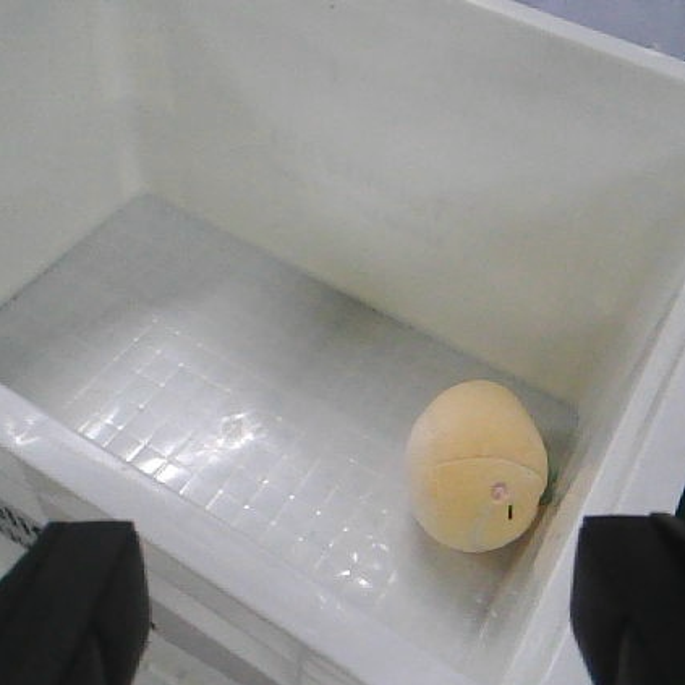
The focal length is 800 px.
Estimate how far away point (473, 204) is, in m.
0.419
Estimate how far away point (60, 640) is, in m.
0.083
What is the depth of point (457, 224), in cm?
43.3
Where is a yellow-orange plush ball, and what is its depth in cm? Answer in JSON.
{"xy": [476, 452], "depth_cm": 37.6}
